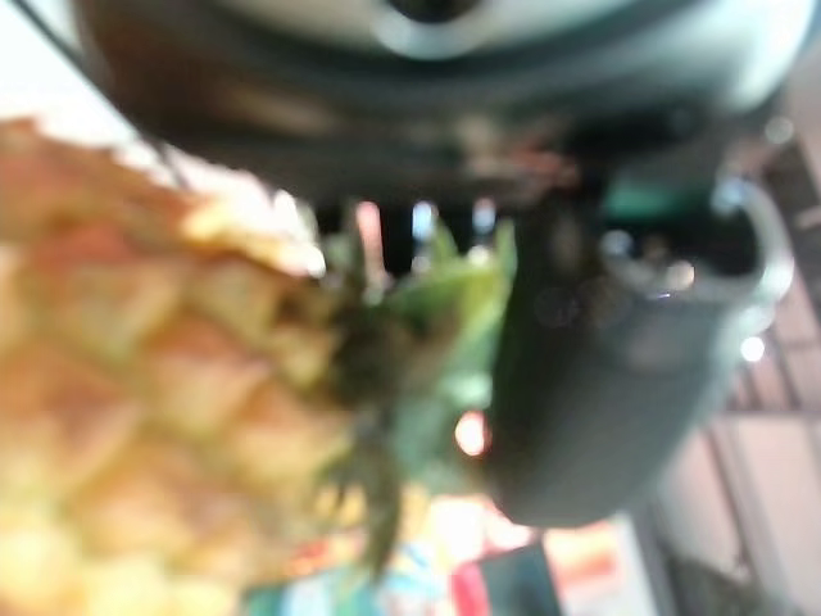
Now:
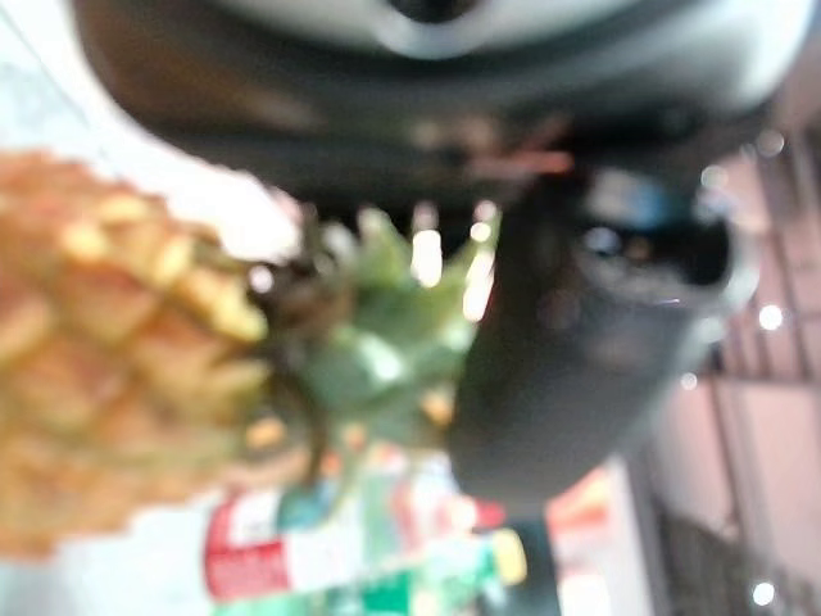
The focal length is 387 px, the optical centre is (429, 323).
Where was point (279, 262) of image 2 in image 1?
moved
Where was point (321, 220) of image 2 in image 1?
on the gripper
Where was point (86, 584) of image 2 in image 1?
out of view
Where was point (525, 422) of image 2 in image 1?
on the gripper
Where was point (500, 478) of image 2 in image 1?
on the gripper
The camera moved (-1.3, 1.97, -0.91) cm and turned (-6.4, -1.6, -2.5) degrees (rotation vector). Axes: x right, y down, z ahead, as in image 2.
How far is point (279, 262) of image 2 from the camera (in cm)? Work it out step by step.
In image 1: it moved, so can't triangulate
Depth by eye ≈ 10.7 cm
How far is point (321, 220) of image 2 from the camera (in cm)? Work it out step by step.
In image 1: it moves with the camera, so can't triangulate
Depth by eye ≈ 10.4 cm
